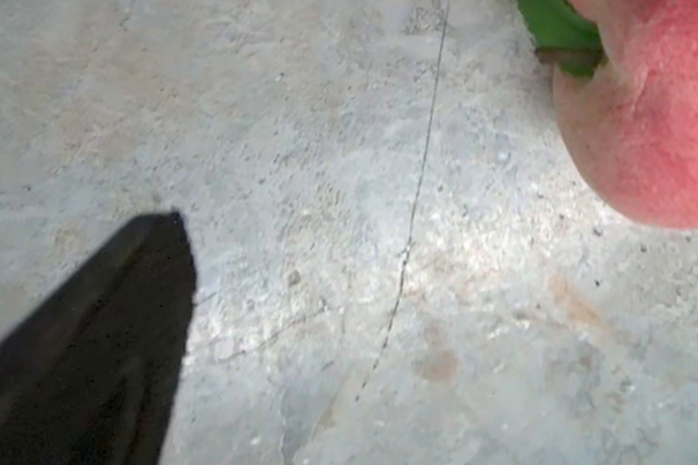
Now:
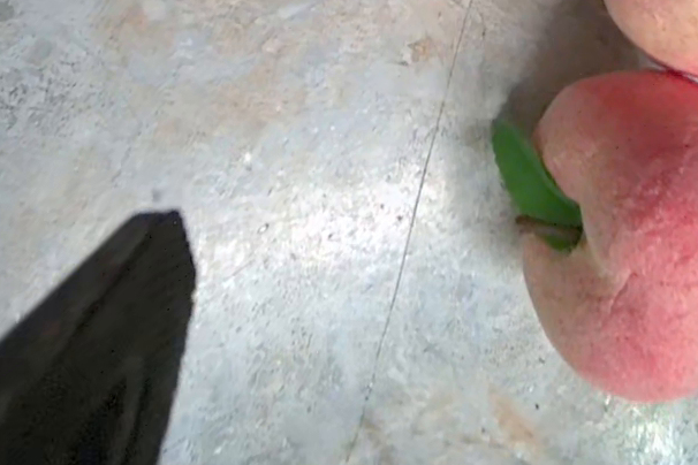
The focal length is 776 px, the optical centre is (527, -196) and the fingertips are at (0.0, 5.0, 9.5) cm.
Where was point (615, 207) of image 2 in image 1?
[626, 3]
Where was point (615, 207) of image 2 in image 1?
[626, 3]
